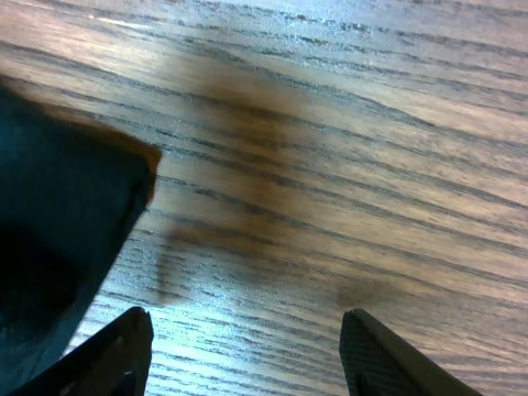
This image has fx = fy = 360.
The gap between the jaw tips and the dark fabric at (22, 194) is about 6.9 cm.
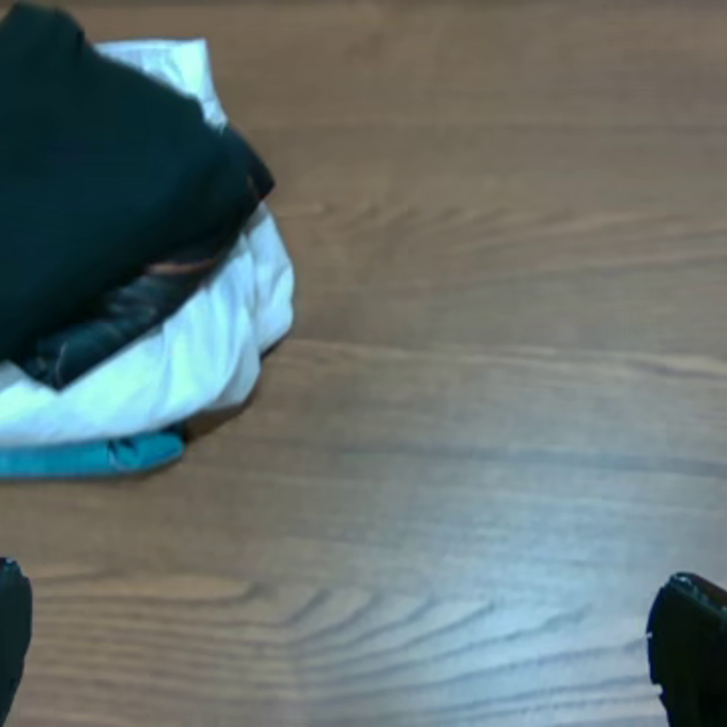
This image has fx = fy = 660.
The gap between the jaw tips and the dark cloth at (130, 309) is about 30.4 cm.
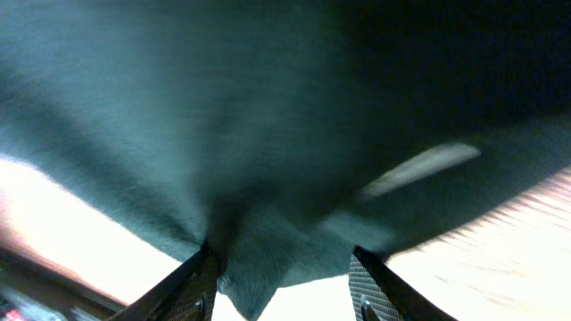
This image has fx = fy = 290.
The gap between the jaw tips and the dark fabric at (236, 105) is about 5.6 cm.
